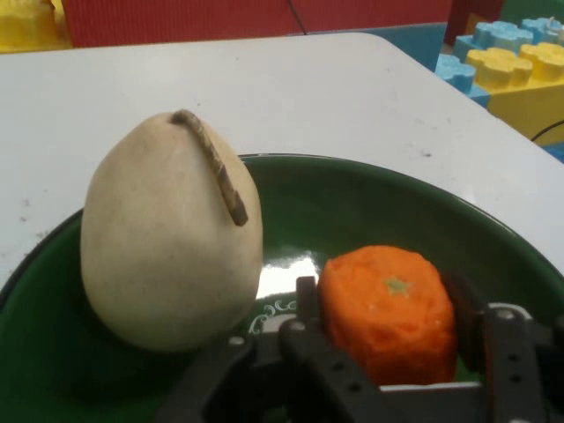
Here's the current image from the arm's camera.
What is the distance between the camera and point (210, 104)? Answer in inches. 15.6 in.
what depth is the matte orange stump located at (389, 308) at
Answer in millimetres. 169 mm.
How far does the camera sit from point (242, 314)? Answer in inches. 8.0 in.
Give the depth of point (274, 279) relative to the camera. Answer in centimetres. 25.2 cm.
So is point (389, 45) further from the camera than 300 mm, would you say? Yes.
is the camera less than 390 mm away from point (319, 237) Yes.
